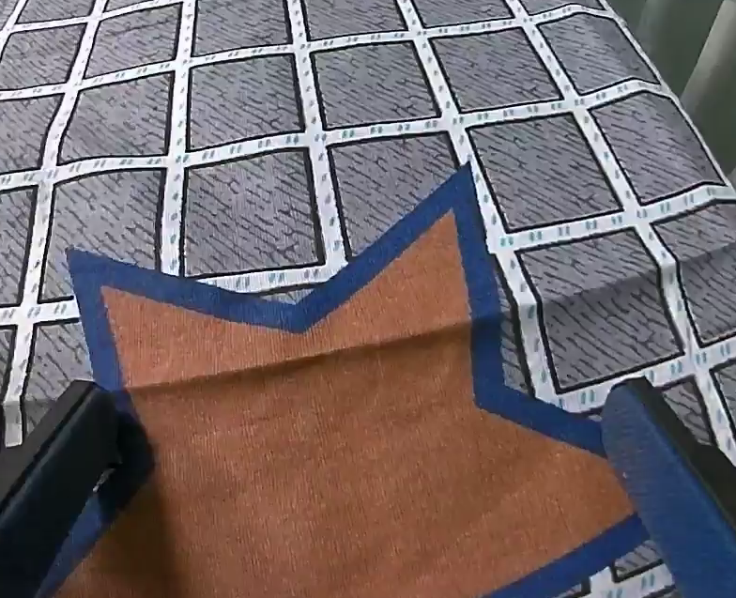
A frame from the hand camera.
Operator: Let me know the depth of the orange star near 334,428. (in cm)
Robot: The depth is 11.4 cm.
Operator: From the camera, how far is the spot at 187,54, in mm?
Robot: Approximately 171 mm.
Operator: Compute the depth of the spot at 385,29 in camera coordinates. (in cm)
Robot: Its depth is about 17.8 cm.
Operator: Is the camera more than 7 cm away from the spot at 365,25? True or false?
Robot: true
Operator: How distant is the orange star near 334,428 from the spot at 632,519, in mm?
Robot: It's about 64 mm.
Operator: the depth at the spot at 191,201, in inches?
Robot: Roughly 5.6 in from the viewpoint.
